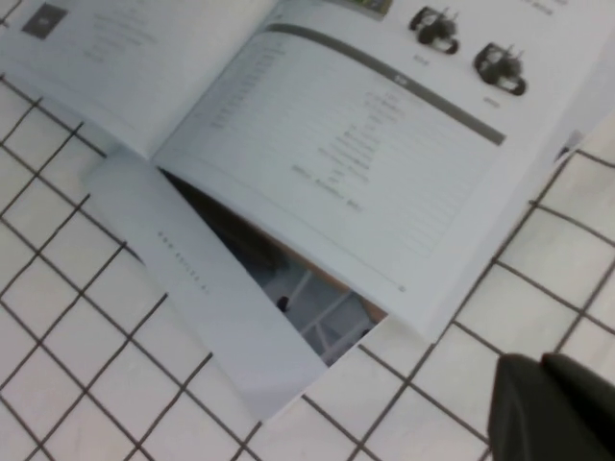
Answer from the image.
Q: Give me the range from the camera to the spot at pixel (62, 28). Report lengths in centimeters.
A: ~46.0 centimeters.
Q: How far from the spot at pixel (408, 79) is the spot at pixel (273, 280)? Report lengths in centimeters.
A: ~14.3 centimeters.
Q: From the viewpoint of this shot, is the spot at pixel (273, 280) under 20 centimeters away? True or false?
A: False.
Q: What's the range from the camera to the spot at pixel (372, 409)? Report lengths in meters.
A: ~0.306 meters.
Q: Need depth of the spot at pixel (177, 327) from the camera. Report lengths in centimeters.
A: ~34.8 centimeters.
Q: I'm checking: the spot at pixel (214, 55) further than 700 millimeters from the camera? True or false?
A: False.
